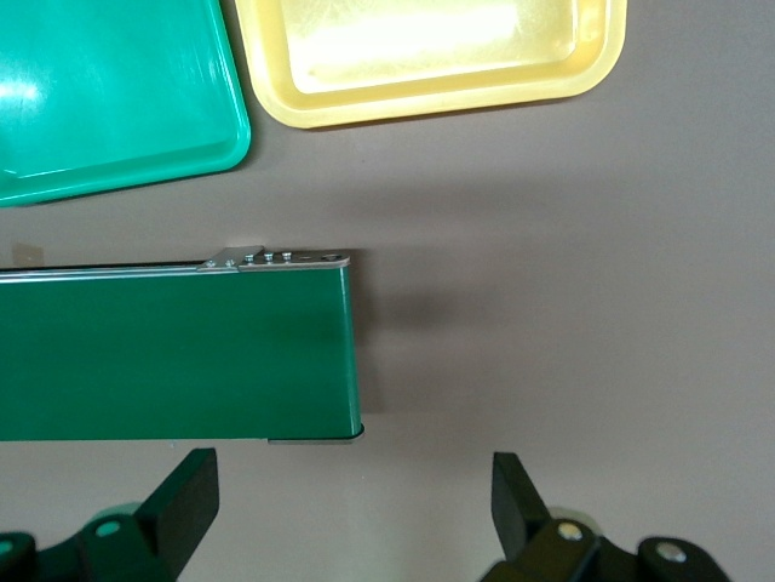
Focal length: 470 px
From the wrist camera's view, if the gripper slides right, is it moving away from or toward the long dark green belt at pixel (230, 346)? away from
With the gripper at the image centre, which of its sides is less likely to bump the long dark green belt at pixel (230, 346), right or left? right
